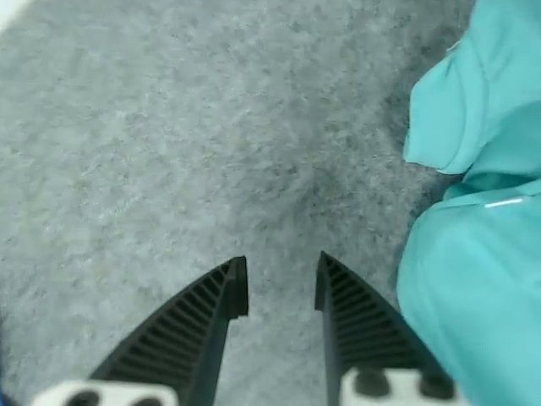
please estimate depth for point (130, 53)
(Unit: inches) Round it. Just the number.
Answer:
11
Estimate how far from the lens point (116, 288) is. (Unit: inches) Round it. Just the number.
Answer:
10
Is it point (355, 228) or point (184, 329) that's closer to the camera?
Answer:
point (184, 329)
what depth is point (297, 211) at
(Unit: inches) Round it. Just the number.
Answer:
9
